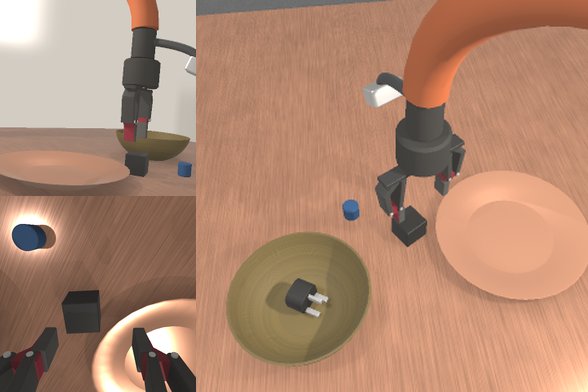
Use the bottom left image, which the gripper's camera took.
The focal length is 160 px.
Operator: Which is the far one, the spot at (59, 390) or the block near (82, 312)?
Robot: The spot at (59, 390).
Operator: Please tell me the depth of the spot at (170, 344) as seen from the camera.
Robot: 213mm.
Operator: How much more depth does the plate near (170, 332) have than the cylinder near (28, 237)?
Robot: 54mm.
Operator: Need to know the nearer one: the spot at (30, 260) or the spot at (100, 200).
Robot: The spot at (100, 200).
